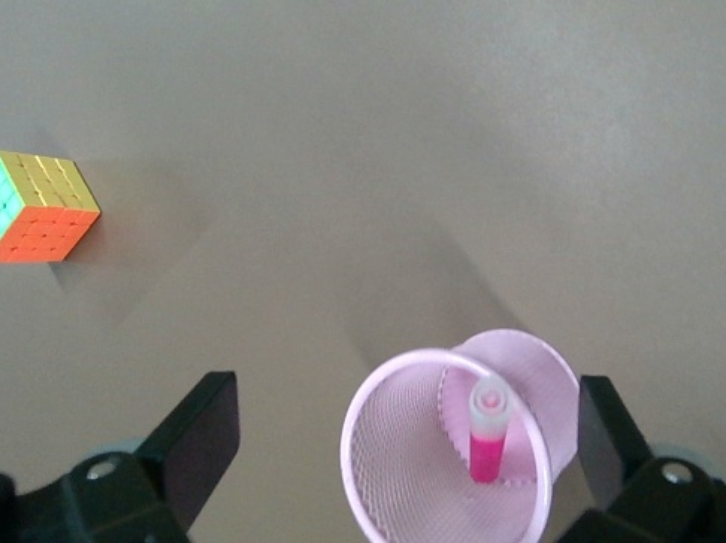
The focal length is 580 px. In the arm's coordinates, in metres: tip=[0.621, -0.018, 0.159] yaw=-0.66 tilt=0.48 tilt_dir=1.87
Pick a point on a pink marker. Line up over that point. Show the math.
Pink marker: pixel (484, 431)
Spot straight below the gripper: (477, 381)
Gap right in the image ≈ -0.001 m
Gap up in the image ≈ -0.020 m
Image right, in the arm's axes = (cos(yaw), sin(yaw)) = (cos(-0.66), sin(-0.66)) = (0.790, -0.613)
Image up, in the arm's axes = (-sin(yaw), cos(yaw)) = (0.613, 0.790)
Move = gap right × image right + gap up × image up = -0.001 × (0.790, -0.613) + (-0.020) × (0.613, 0.790) = (-0.013, -0.015) m
New position = tip + move = (0.621, -0.018) + (-0.013, -0.015) = (0.608, -0.033) m
Distance to move = √((-0.013)² + (-0.015)²) = 0.01985 m
Already lined up (within 0.02 m)? 0.01985 < 0.02, so yes
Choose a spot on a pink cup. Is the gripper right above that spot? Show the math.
Pink cup: pixel (410, 469)
Spot straight below the gripper: (477, 381)
Gap right in the image ≈ -0.054 m
Gap up in the image ≈ -0.049 m
Image right, in the arm's axes = (cos(yaw), sin(yaw)) = (cos(-0.66), sin(-0.66)) = (0.790, -0.613)
Image up, in the arm's axes = (-sin(yaw), cos(yaw)) = (0.613, 0.790)
Move = gap right × image right + gap up × image up = -0.054 × (0.790, -0.613) + (-0.049) × (0.613, 0.790) = (-0.073, -0.006) m
New position = tip + move = (0.621, -0.018) + (-0.073, -0.006) = (0.548, -0.024) m
Distance to move = √((-0.073)² + (-0.006)²) = 0.073 m
Lined up (within 0.02 m)? 0.073 ≥ 0.02, so no
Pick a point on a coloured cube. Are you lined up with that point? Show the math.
Coloured cube: pixel (30, 208)
Spot straight below the gripper: (477, 381)
Gap right in the image ≈ -0.345 m
Gap up in the image ≈ 0.098 m
Image right, in the arm's axes = (cos(yaw), sin(yaw)) = (cos(-0.66), sin(-0.66)) = (0.790, -0.613)
Image up, in the arm's axes = (-sin(yaw), cos(yaw)) = (0.613, 0.790)
Move = gap right × image right + gap up × image up = -0.345 × (0.790, -0.613) + 0.098 × (0.613, 0.790) = (-0.212, 0.289) m
New position = tip + move = (0.621, -0.018) + (-0.212, 0.289) = (0.409, 0.271) m
Distance to move = √((-0.212)² + 0.289²) = 0.358 m
Lined up (within 0.02 m)? 0.358 ≥ 0.02, so no
